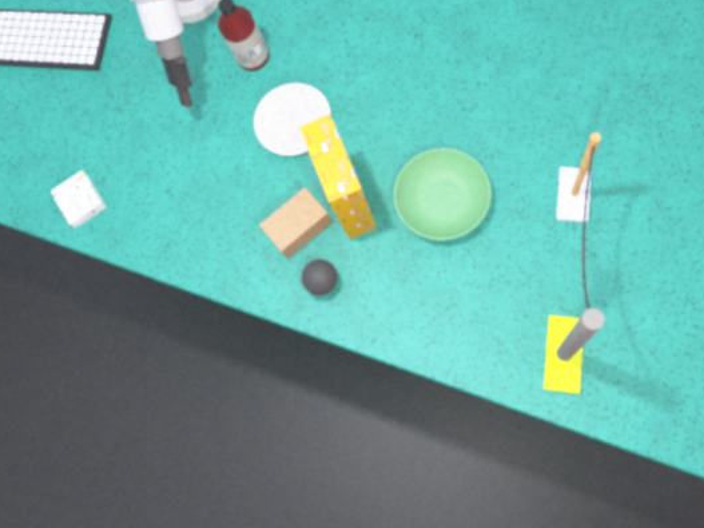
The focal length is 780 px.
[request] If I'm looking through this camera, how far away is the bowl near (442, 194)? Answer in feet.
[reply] approximately 4.7 feet
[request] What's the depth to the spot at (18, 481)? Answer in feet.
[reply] approximately 7.2 feet
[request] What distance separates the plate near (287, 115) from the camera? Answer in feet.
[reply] approximately 5.0 feet
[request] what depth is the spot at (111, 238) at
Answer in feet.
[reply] approximately 5.0 feet
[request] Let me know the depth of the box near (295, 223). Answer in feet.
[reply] approximately 4.6 feet
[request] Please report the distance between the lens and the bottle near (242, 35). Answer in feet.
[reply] approximately 4.7 feet
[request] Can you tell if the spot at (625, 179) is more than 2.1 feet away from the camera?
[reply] yep
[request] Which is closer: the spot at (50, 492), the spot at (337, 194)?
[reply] the spot at (337, 194)
